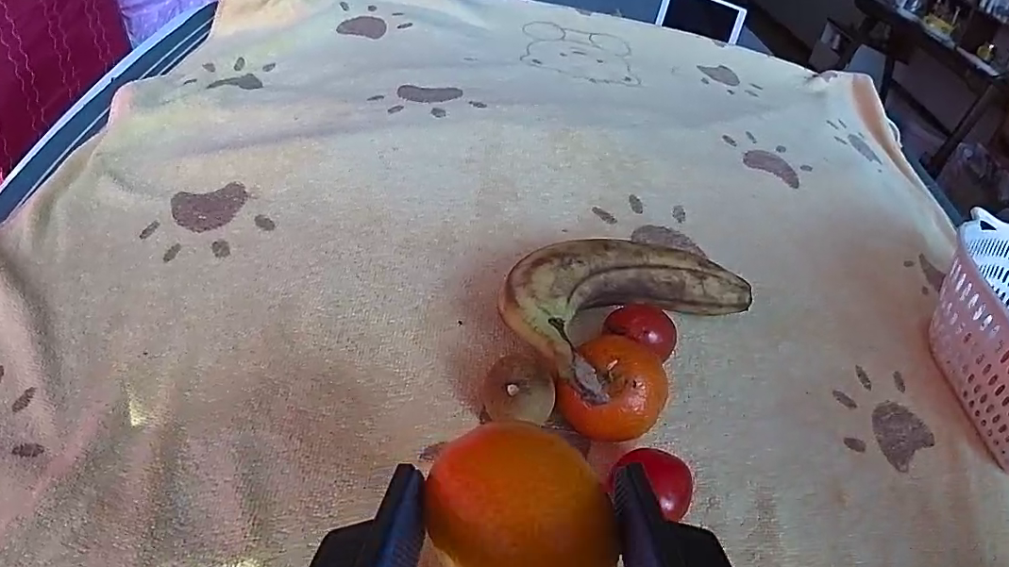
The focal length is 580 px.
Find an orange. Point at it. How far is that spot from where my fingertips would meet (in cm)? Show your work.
Where the fingertips would meet: at (518, 482), depth ≈ 13.1 cm
Orange: at (522, 526), depth ≈ 10.3 cm
Forward = object depth − fingertip depth = 10.3 − 13.1 = -2.8 cm
Right of the fingertips ≈ 0.1 cm
Down from the fingertips ≈ 0.2 cm
Distance = √(forward² + right² + down²) = √((-2.8)² + 0.1² + 0.2²) = 2.8 cm
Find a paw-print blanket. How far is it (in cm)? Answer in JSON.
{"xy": [186, 365], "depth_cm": 19.9}
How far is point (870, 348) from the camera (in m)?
0.279
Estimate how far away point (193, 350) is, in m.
0.204
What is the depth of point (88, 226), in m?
0.235
